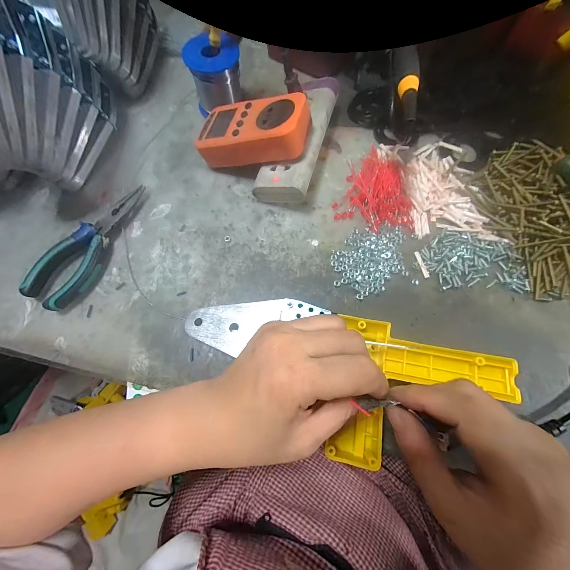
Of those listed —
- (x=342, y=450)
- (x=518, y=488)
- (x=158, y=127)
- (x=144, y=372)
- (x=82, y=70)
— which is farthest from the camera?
(x=158, y=127)

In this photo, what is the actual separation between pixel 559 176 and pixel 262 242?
0.335 meters

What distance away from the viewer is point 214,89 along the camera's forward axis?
308mm

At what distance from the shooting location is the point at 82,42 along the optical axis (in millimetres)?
277

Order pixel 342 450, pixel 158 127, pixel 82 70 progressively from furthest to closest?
pixel 158 127, pixel 82 70, pixel 342 450

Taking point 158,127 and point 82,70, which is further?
point 158,127

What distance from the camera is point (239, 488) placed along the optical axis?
286mm

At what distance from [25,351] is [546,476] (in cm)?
39.4

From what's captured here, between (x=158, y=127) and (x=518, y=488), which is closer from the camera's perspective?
(x=518, y=488)

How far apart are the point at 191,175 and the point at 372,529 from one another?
0.460 metres

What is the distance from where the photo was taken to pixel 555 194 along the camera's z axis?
27.3 cm

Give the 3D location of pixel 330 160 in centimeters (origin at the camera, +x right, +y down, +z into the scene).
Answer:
(5.8, -16.0, 31.6)

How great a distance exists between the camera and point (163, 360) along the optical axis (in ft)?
0.790

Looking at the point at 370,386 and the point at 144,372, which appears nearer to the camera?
the point at 370,386

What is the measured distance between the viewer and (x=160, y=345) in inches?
9.69

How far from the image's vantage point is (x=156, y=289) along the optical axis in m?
0.264

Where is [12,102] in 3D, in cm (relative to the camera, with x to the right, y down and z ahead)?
(-24.2, -16.2, 21.8)

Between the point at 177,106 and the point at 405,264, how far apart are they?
0.372 metres

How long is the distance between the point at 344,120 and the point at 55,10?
0.327 metres

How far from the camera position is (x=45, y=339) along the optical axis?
0.808ft

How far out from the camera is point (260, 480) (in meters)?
0.287

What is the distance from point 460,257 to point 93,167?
448 millimetres

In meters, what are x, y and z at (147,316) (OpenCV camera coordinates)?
(-0.143, 0.033, 0.255)
